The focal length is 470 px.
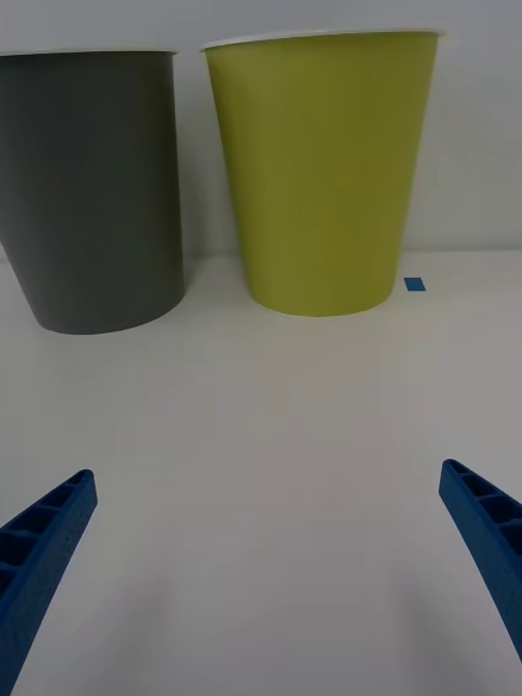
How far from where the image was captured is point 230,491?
268mm

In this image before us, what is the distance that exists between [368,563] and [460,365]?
0.196 metres

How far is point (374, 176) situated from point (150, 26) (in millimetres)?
296

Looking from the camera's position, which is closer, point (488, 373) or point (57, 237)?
point (488, 373)

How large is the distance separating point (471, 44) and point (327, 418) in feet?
1.399

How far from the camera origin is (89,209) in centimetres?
38.3

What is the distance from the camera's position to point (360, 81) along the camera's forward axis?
0.336 metres

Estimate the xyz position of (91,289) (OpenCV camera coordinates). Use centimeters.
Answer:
(-15.2, -5.3, 42.0)

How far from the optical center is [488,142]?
0.518m

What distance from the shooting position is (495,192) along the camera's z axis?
0.547 m

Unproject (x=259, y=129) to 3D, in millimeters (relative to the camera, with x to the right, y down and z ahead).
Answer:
(-1, -175, 370)

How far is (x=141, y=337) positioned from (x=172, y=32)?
1.052 ft

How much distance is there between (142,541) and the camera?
242mm

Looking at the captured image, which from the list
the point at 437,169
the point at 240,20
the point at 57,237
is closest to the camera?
the point at 57,237

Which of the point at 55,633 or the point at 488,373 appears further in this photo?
the point at 488,373

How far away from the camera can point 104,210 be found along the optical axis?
0.388m

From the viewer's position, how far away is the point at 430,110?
50.4 centimetres

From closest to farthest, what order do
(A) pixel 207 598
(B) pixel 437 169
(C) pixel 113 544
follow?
(A) pixel 207 598 < (C) pixel 113 544 < (B) pixel 437 169

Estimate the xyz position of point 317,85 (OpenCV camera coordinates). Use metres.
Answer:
(0.041, -0.192, 0.336)

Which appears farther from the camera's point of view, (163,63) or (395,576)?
(163,63)

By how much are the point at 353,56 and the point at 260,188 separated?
0.401 feet

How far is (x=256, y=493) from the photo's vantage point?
0.265m
